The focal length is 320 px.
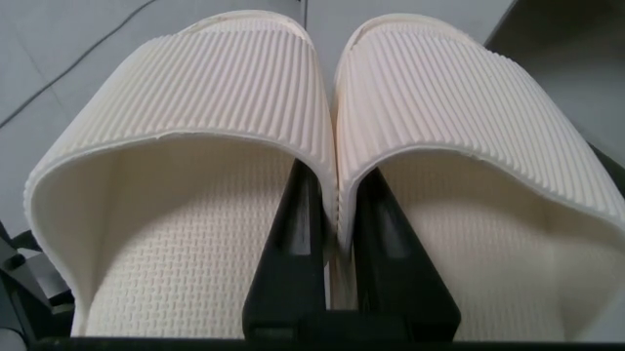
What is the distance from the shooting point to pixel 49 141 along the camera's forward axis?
72.3 centimetres

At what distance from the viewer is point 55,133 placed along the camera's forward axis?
0.727m

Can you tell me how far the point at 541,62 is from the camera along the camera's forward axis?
41.1cm

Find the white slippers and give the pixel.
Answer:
(195, 147)

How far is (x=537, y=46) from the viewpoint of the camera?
16.67 inches

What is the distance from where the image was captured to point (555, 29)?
43.1cm

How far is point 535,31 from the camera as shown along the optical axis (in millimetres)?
434
